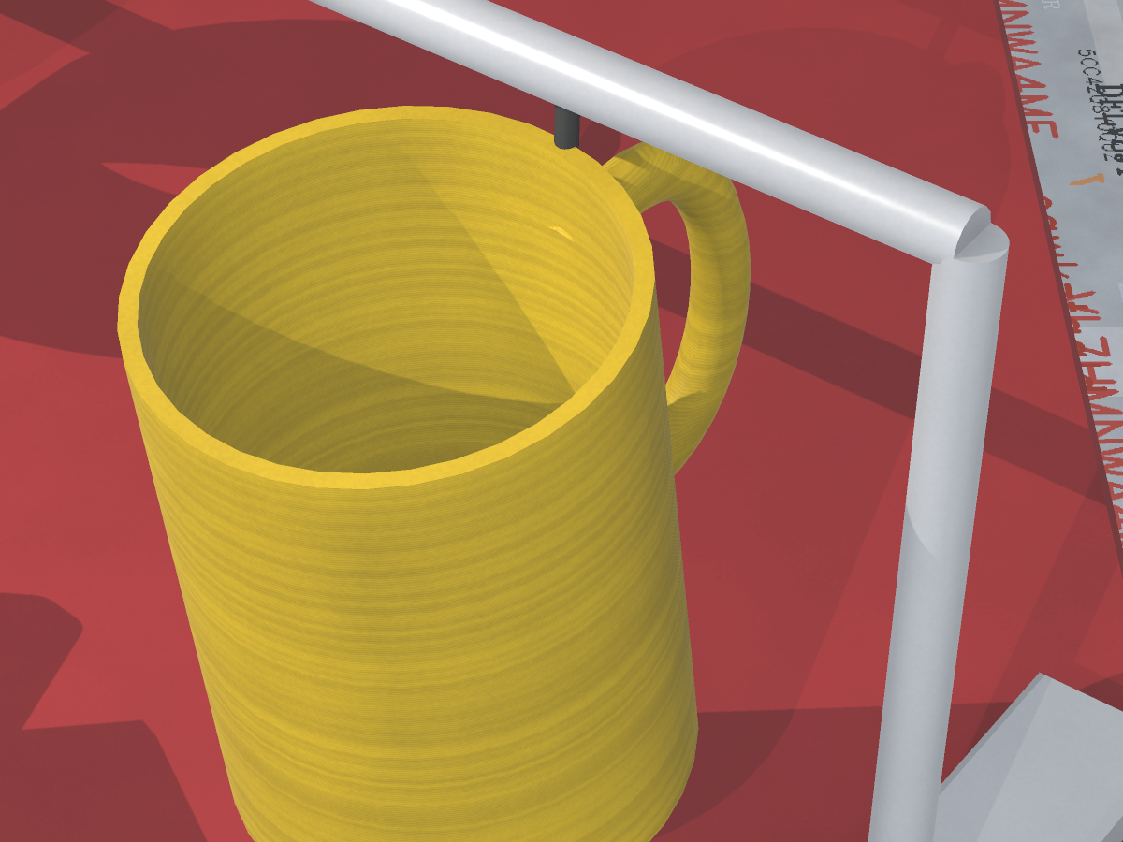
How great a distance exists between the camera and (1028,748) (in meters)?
0.66

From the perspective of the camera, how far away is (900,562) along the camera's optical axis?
55.9cm

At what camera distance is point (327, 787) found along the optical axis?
56.9 cm

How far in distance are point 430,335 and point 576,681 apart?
73 mm

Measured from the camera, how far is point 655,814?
59.6 cm

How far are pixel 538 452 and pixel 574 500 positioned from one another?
0.049 feet

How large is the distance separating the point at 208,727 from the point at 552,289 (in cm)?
13.7

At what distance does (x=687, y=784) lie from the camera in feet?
2.19

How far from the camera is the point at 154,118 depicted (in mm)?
823

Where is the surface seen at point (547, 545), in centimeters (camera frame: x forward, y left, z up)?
(53.2, 0.2, -1.8)

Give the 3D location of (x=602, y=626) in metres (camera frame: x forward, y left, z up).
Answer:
(0.553, -0.006, -0.031)

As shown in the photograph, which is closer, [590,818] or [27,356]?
[590,818]

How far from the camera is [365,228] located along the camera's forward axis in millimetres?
581

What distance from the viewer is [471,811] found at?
568mm

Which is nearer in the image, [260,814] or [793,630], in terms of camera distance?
[260,814]

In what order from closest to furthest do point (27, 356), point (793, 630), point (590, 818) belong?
point (590, 818)
point (793, 630)
point (27, 356)

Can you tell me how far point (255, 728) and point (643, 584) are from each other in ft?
0.21
